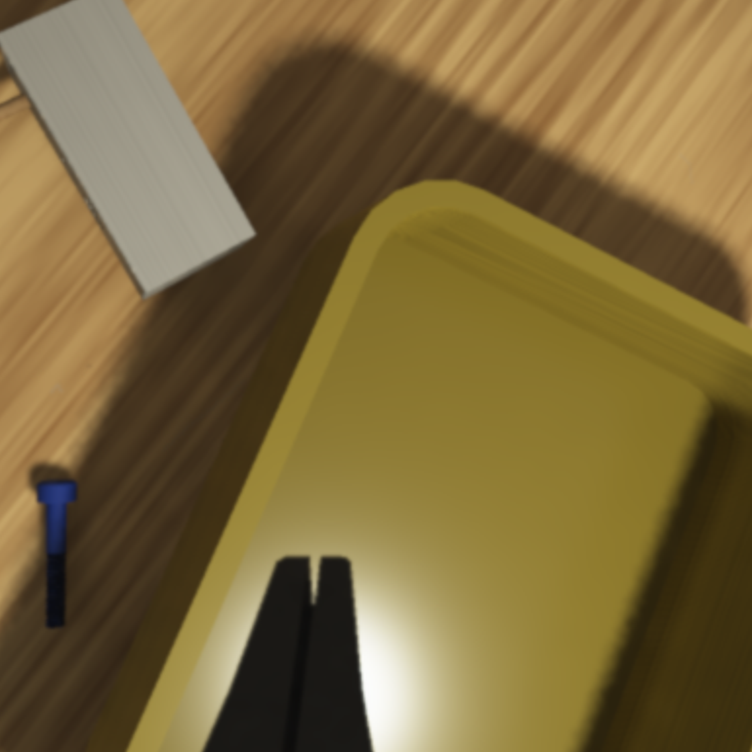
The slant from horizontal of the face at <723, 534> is 90 deg.
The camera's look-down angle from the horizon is 76 deg.
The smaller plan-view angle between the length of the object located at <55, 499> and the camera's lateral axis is 90 deg.
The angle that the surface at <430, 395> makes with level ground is 0 deg.
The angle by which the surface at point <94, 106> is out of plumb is 90 deg.
